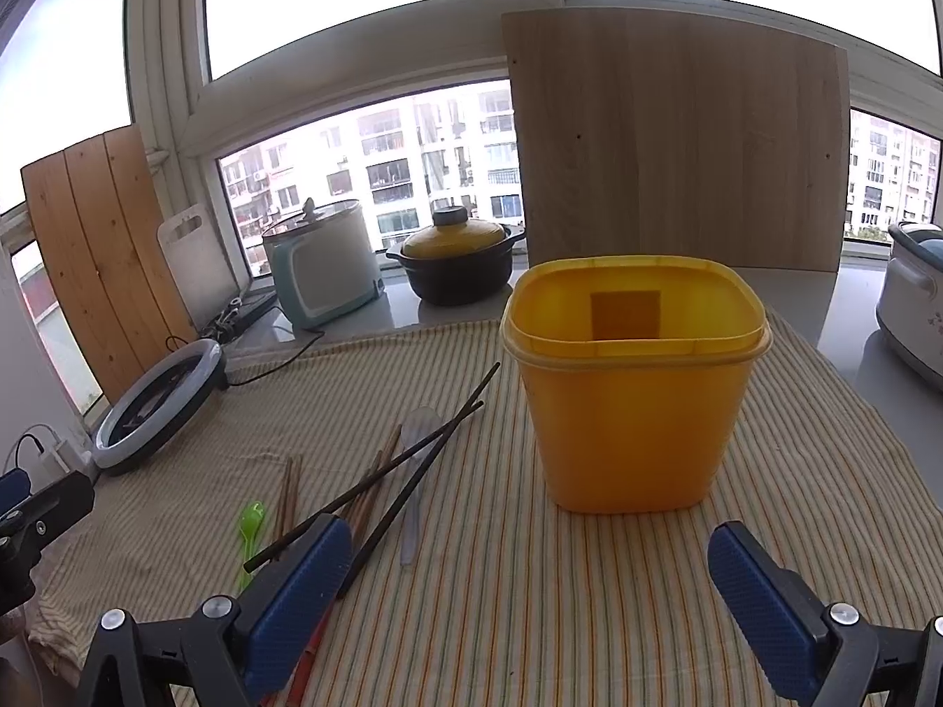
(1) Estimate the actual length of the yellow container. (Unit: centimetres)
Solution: Around 17 cm
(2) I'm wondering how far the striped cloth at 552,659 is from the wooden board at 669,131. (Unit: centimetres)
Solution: Around 64 cm
